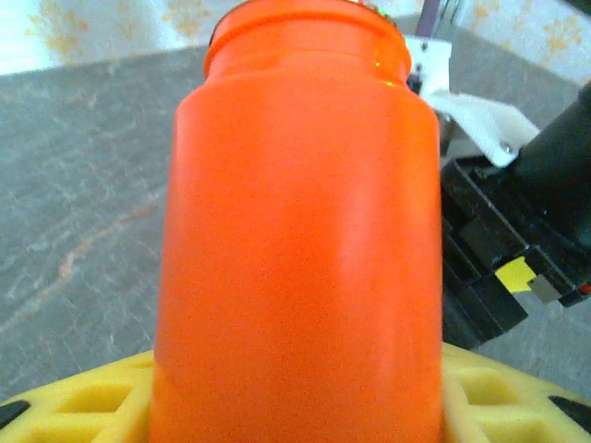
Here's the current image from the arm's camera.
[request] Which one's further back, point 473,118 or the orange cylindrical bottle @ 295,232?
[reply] Point 473,118
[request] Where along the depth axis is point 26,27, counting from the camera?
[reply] 36.4 cm
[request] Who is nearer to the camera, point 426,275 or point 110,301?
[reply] Point 426,275
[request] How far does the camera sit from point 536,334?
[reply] 23.5 cm
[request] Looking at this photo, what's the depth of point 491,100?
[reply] 45.1 cm
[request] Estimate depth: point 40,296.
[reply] 21.8 cm
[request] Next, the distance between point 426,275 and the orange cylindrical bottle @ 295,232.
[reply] 2.3 cm
